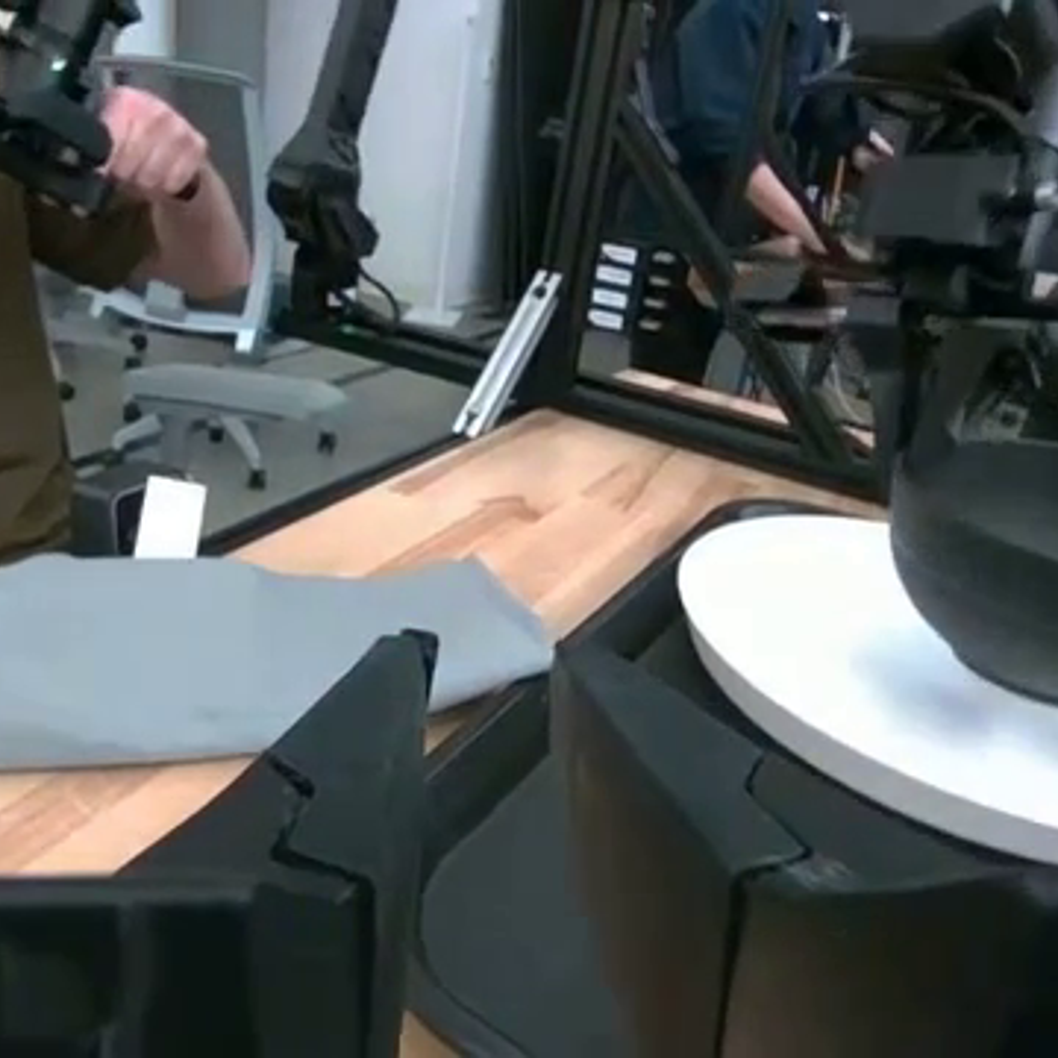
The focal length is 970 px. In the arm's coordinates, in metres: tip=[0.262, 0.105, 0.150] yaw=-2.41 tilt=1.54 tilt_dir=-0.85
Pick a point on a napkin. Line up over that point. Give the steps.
Napkin: pixel (221, 653)
Spot straight below the gripper: below the picture
Gap right in the picture: about -0.078 m
Gap up in the picture: about 0.258 m
Picture right, in the arm's axes = (cos(yaw), sin(yaw)) = (cos(-2.41), sin(-2.41)) = (-0.744, -0.668)
Picture up, in the arm's axes = (-sin(yaw), cos(yaw)) = (0.668, -0.744)
Move = gap right * picture right + gap up * picture up = -0.078 * (-0.744, -0.668) + 0.258 * (0.668, -0.744) = (0.230, -0.140) m
Goal = tip + move = (0.262, 0.105) + (0.230, -0.140) = (0.492, -0.035) m
Length of the move = sqrt(0.230^2 + (-0.140)^2) = 0.269 m
Lined up already (within 0.02 m)? 0.269 >= 0.02, so no
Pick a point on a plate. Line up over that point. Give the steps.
Plate: pixel (865, 677)
Spot straight below the gripper: below the picture
Gap right in the picture: about 0.207 m
Gap up in the picture: about 0.281 m
Picture right, in the arm's axes = (cos(yaw), sin(yaw)) = (cos(-2.41), sin(-2.41)) = (-0.744, -0.668)
Picture up, in the arm's axes = (-sin(yaw), cos(yaw)) = (0.668, -0.744)
Move = gap right * picture right + gap up * picture up = 0.207 * (-0.744, -0.668) + 0.281 * (0.668, -0.744) = (0.034, -0.347) m
Goal = tip + move = (0.262, 0.105) + (0.034, -0.347) = (0.296, -0.242) m
Length of the move = sqrt(0.034^2 + (-0.347)^2) = 0.349 m
Lined up already (within 0.02 m)? 0.349 >= 0.02, so no
